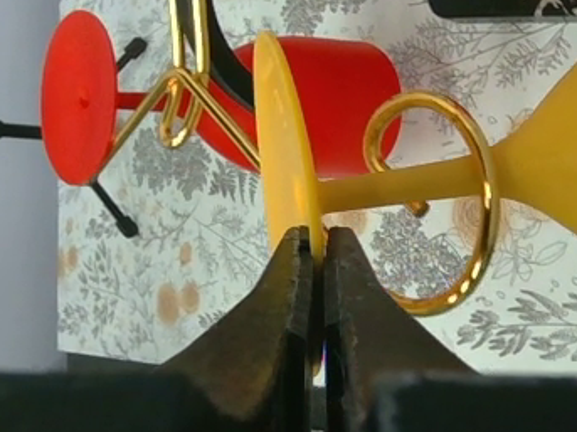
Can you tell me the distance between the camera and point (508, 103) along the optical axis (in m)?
0.399

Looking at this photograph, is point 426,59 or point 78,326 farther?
point 78,326

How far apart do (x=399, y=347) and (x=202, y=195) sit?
1.845 feet

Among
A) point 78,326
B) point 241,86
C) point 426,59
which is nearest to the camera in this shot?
point 241,86

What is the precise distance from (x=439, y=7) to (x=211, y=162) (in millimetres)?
275

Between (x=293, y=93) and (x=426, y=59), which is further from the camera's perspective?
(x=426, y=59)

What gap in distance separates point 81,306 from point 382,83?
55.4cm

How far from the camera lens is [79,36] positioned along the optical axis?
0.309 meters

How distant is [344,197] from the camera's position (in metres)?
0.152

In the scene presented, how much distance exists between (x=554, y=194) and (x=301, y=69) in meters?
0.216

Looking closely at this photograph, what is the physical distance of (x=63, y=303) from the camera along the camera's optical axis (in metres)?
0.876

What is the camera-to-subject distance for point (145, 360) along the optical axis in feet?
2.350

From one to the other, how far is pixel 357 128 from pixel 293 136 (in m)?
0.224

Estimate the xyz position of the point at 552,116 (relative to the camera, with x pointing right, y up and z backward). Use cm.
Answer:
(5.9, 2.2, -15.8)

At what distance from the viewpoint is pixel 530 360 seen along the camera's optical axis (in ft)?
1.275

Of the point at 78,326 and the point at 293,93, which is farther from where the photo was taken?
the point at 78,326

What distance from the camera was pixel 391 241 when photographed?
46.7 centimetres

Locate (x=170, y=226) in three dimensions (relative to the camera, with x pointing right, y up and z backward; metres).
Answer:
(-0.108, -0.008, -0.684)

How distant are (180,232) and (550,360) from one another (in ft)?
1.237

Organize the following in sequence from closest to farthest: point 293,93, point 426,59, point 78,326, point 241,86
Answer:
1. point 293,93
2. point 241,86
3. point 426,59
4. point 78,326

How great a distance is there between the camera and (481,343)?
16.26 inches

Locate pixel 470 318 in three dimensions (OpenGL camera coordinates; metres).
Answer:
(0.105, -0.058, -0.420)

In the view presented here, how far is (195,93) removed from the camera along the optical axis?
237 mm
